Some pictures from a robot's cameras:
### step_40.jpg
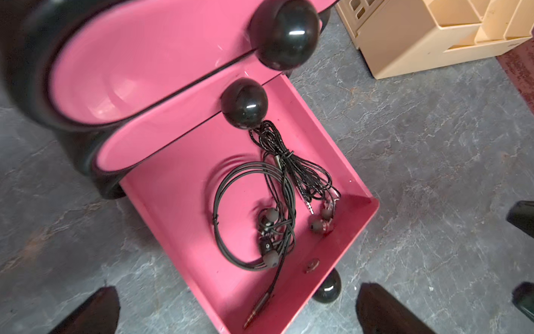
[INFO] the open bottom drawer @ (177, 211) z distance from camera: 205 mm.
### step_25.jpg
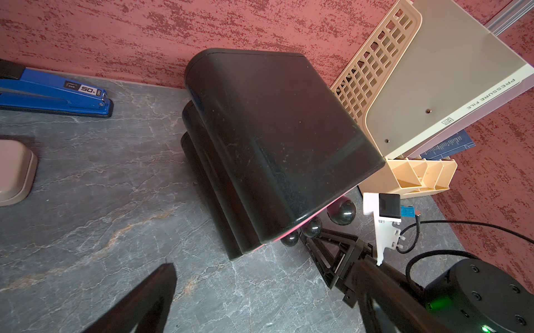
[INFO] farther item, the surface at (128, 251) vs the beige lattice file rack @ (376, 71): The beige lattice file rack @ (376, 71).
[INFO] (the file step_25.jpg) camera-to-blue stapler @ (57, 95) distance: 268 mm.
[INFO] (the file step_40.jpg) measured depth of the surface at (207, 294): 198 mm.
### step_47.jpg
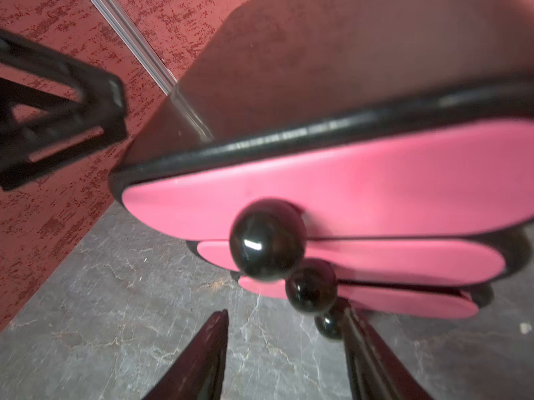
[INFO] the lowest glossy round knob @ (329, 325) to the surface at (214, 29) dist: 514 mm.
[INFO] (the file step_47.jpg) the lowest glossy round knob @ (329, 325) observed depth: 162 mm.
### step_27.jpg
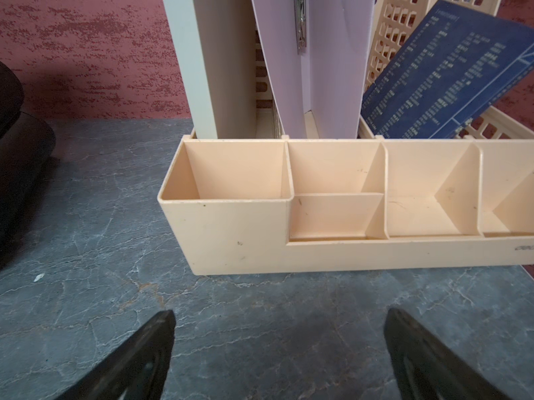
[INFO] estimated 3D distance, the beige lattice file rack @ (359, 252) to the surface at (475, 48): 184 mm.
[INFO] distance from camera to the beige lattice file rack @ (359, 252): 183 mm.
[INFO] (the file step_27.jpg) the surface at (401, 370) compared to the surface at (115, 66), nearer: The surface at (401, 370).
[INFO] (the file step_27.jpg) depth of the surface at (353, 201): 183 mm.
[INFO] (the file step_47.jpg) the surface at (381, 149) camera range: 61 mm.
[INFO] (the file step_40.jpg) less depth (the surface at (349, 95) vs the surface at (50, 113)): The surface at (50, 113).
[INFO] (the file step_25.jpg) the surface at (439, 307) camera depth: 186 mm.
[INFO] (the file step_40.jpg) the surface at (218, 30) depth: 96 mm.
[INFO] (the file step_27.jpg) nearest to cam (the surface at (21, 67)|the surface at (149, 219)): The surface at (149, 219).
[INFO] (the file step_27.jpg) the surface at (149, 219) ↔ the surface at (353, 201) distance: 210 mm.
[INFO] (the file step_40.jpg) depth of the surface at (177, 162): 214 mm.
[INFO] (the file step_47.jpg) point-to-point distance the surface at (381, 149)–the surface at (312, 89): 31 mm.
